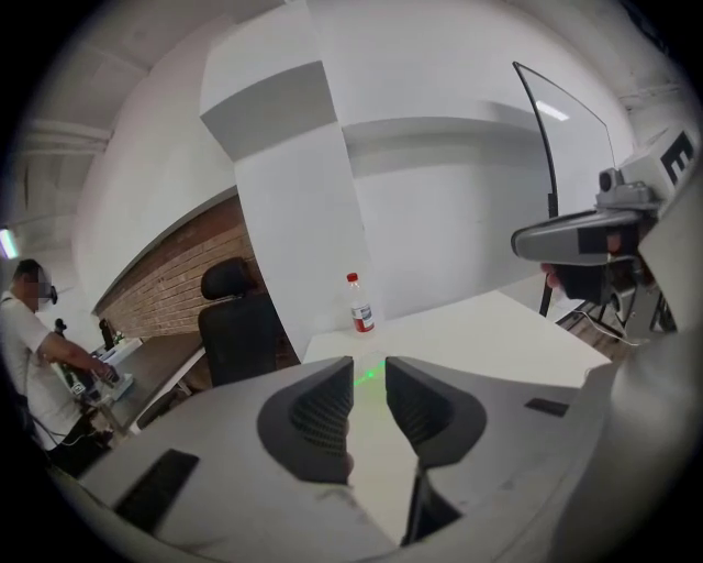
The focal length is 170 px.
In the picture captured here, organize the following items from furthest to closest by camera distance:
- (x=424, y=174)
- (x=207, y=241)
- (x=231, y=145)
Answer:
(x=207, y=241)
(x=424, y=174)
(x=231, y=145)

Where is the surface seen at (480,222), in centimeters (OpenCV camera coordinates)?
(58.8, -26.6, 65.7)

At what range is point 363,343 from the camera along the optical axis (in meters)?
0.521

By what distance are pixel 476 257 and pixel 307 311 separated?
0.809 m

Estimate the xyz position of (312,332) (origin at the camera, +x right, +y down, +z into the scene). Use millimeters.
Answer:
(-169, 208, 609)

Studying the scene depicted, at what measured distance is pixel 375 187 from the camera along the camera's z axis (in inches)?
24.05

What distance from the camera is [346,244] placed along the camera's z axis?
0.511 meters

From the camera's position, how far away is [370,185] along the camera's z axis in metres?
0.608

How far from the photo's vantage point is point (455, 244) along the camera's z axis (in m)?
0.688

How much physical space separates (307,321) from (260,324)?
22.8 cm

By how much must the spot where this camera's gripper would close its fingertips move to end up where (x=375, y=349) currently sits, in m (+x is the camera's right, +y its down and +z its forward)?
(0.050, 0.164, 0.378)

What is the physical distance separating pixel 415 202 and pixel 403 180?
0.103m

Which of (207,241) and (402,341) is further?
(207,241)

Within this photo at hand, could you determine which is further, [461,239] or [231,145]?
[461,239]

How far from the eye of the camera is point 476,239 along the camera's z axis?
681 mm

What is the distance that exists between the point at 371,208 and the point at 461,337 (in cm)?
56.4

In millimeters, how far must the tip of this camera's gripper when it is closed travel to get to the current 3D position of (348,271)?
434

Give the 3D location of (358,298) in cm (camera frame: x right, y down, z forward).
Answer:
(0.7, 5.9, 49.3)

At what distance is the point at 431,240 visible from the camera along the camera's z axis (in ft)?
2.232

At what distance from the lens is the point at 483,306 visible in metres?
0.540

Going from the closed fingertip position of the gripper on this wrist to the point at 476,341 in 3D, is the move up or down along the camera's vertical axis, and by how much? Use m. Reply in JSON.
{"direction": "down", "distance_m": 0.128}

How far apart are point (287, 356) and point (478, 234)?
47.59 inches

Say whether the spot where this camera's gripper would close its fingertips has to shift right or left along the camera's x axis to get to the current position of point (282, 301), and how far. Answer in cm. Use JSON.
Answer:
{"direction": "left", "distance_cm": 27.6}

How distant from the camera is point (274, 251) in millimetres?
518

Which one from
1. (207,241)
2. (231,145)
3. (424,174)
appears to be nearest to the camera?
(231,145)

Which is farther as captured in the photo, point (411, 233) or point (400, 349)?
point (411, 233)

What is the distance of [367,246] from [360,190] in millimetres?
270
